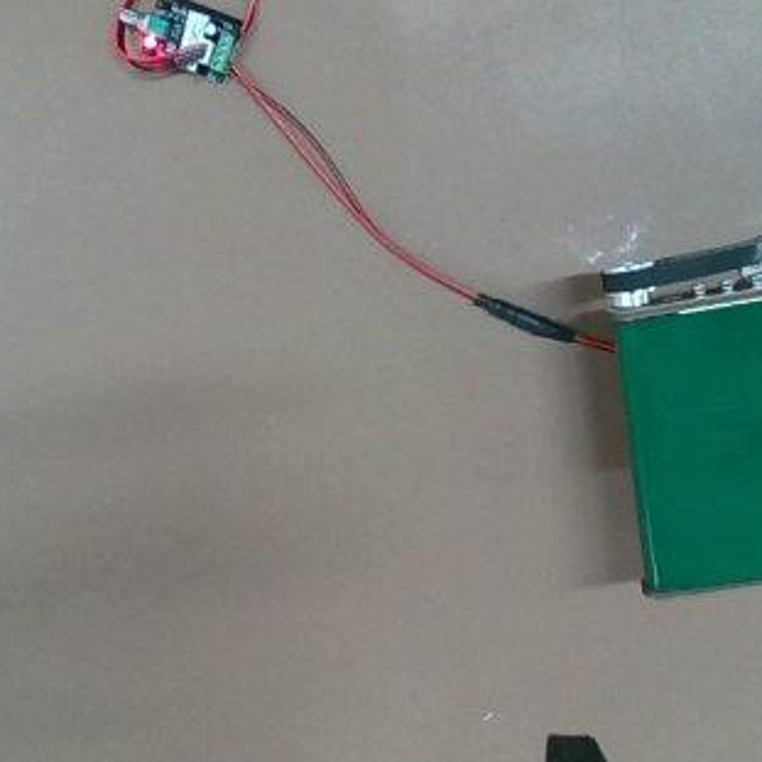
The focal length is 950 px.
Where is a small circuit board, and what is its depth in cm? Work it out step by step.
Position in the image: (180, 25)
Edge pixels: (148, 20), (235, 53)
Apparent span = sqrt((235 - 148)^2 + (53 - 20)^2) = 93 px
Real span: about 5.2 cm
Distance from the camera = focal length * real span / apparent span = 950 * 5.2 / 93 = 53.1 cm
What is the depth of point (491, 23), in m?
0.515
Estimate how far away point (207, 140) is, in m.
0.540
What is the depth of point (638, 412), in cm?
48.9
